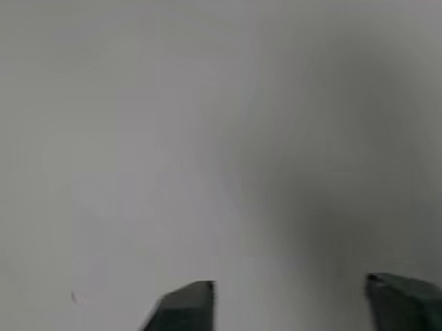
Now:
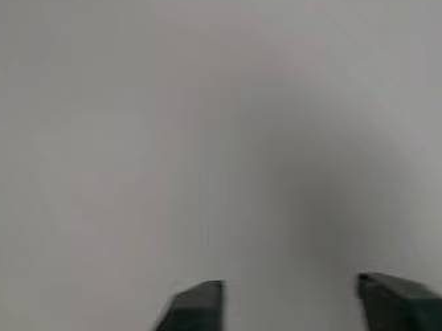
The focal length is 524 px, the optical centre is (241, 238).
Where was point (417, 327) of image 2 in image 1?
on the gripper
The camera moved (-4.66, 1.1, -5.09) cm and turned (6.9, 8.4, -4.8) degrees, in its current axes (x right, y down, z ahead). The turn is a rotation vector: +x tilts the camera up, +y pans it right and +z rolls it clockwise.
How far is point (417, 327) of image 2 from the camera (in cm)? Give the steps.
Match in image 1: it moves with the camera, so can't triangulate
Estimated depth: about 7.5 cm
